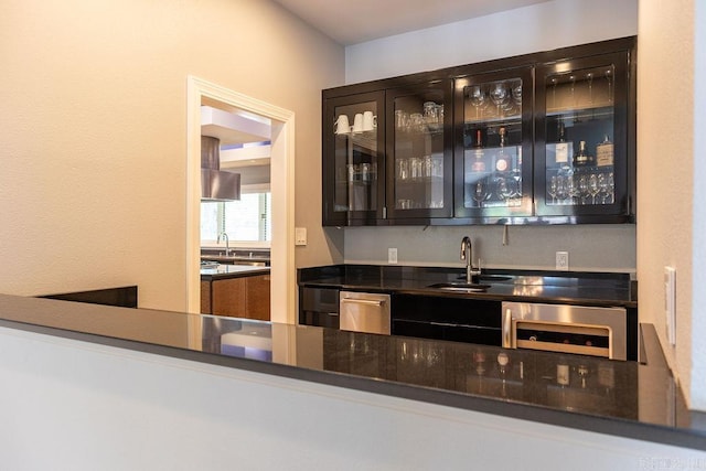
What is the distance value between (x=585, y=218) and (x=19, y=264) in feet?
8.78

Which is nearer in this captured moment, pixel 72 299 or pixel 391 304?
pixel 72 299

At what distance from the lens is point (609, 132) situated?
2.64m

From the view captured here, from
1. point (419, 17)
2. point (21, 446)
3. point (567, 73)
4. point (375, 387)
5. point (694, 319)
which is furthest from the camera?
point (419, 17)

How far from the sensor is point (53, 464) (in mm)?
1388

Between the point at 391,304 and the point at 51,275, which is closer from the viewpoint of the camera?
the point at 51,275

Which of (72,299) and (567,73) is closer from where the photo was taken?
(72,299)

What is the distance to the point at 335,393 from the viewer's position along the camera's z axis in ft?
2.92

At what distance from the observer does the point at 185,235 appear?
7.69 feet

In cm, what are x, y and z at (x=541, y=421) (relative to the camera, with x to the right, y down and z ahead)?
(26, 26, 65)

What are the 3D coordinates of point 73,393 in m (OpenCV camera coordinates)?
(-0.78, 0.44, 1.32)

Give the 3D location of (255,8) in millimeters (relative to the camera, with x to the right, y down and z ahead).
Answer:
(-580, -1349, 2809)

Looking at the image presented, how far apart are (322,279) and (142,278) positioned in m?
1.45

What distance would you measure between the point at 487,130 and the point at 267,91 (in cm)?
140

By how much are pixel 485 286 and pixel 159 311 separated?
2093 mm

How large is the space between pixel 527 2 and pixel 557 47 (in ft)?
1.15

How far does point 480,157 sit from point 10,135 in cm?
240

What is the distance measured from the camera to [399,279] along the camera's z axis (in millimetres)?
3471

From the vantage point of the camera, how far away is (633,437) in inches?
23.4

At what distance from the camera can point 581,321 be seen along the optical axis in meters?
2.37

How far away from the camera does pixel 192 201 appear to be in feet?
7.74

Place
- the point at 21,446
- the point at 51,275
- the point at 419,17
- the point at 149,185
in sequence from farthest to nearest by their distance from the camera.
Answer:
the point at 419,17
the point at 149,185
the point at 51,275
the point at 21,446

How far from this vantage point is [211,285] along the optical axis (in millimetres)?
3658
